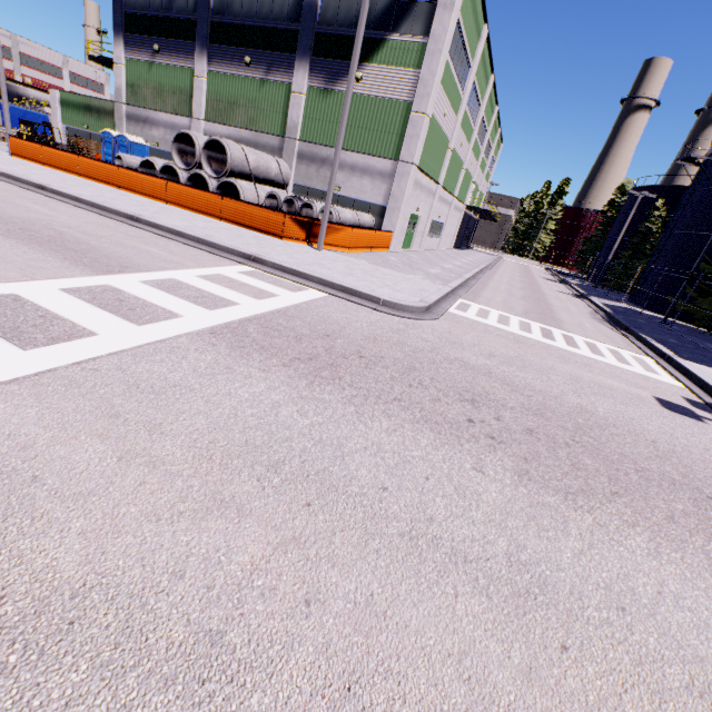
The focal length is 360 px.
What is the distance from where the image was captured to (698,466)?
5355 mm

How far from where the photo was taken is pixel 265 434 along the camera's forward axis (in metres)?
3.70

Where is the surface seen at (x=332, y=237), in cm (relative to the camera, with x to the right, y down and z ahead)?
(-110, -543, 1633)

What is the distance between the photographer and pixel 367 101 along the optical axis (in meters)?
20.9

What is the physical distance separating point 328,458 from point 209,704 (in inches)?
79.0

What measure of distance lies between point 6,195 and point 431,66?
19.9 meters

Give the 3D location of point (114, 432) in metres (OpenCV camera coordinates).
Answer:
(-2.20, 0.69, 3.23)

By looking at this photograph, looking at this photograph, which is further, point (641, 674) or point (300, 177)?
point (300, 177)

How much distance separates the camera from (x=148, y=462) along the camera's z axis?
3.01 m

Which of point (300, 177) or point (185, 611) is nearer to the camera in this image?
point (185, 611)

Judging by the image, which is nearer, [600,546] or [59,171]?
[600,546]

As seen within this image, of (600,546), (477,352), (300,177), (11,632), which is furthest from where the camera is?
(300,177)

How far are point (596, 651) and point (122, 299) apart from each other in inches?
287

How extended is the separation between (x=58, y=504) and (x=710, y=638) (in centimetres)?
493

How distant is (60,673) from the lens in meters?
1.72

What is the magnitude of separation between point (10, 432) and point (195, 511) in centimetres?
176

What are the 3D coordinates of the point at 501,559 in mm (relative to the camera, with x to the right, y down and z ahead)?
(1203, 1682, 2949)

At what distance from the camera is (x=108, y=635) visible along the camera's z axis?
1894mm

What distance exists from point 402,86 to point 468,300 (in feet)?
47.5

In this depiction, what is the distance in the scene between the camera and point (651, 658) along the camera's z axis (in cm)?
248

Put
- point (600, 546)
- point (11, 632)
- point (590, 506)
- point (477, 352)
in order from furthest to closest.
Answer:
1. point (477, 352)
2. point (590, 506)
3. point (600, 546)
4. point (11, 632)

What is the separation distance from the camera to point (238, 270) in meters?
9.69

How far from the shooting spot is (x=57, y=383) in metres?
3.67
